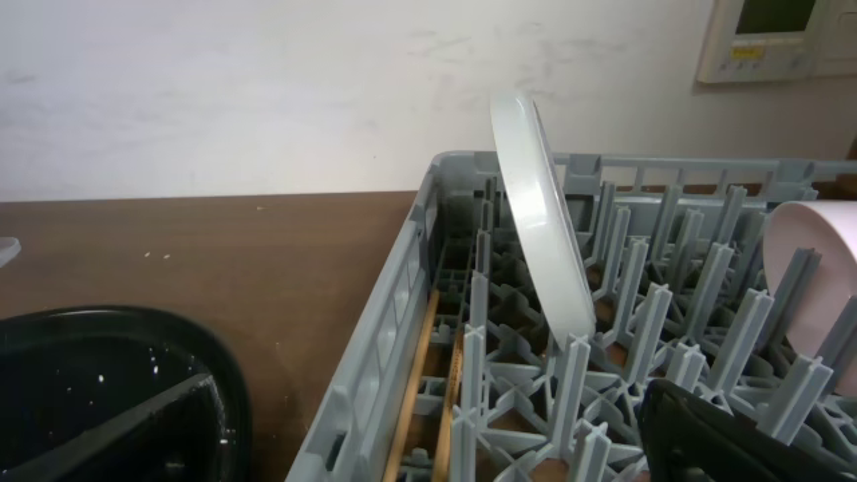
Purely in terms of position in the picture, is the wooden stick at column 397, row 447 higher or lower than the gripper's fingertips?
lower
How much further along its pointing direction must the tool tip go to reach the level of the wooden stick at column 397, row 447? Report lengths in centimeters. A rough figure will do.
11
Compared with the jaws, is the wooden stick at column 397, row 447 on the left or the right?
left
